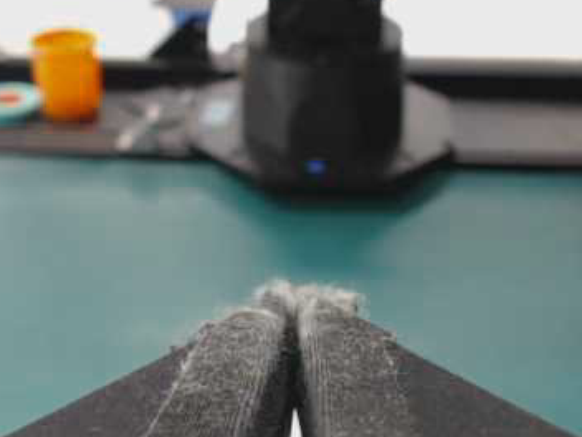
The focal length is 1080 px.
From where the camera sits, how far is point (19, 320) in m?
0.64

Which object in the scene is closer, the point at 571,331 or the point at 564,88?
the point at 571,331

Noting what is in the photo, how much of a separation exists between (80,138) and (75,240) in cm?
13.5

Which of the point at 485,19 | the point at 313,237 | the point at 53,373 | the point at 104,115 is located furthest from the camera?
the point at 485,19

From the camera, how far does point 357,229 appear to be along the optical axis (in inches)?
29.09

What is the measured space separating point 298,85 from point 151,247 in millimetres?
149

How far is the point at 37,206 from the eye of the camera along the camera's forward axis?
0.75 m

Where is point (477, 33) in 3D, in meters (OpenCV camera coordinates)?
(0.174, -0.172, 1.014)

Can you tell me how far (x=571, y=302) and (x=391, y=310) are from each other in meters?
0.12

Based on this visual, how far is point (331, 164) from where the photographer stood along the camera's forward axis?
75.9cm

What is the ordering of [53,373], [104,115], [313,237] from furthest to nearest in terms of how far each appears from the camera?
[104,115]
[313,237]
[53,373]

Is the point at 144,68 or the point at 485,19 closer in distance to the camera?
the point at 144,68

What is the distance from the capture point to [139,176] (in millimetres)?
796

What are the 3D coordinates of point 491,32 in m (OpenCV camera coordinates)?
(0.189, -0.175, 1.021)

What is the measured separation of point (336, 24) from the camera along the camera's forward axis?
2.364ft

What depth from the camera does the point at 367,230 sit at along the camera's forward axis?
0.74 m

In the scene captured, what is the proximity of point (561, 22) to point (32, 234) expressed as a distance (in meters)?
0.58

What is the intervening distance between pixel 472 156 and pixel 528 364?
23.9 cm

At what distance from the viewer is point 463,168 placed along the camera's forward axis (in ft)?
2.71

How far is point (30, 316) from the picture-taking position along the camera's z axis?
64.1 cm

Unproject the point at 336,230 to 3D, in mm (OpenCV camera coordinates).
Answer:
(31, 9, 736)

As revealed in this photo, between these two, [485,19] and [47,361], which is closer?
[47,361]

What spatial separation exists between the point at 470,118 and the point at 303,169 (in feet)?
0.61
